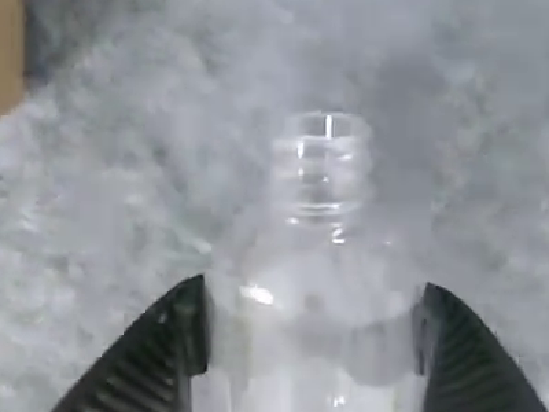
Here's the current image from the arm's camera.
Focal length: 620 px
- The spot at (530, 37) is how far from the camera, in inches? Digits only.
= 4.7
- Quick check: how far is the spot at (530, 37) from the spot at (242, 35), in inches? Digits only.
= 2.3
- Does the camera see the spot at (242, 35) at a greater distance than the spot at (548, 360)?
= no
